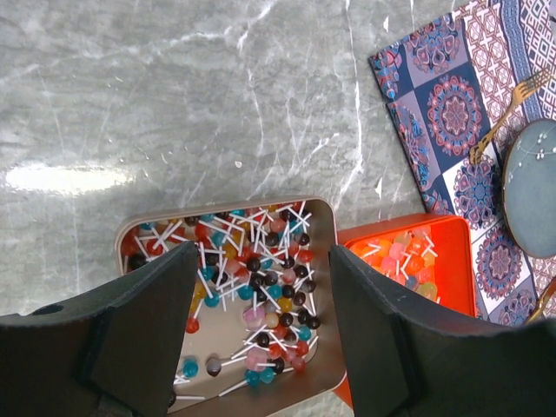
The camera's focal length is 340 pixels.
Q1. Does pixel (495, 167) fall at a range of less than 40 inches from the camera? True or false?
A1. True.

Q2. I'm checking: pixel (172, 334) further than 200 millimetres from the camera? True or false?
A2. False.

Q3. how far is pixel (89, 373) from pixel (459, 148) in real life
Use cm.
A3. 50.1 centimetres or so.

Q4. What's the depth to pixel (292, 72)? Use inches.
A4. About 13.8 inches.

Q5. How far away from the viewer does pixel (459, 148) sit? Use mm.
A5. Somewhere near 460 millimetres.

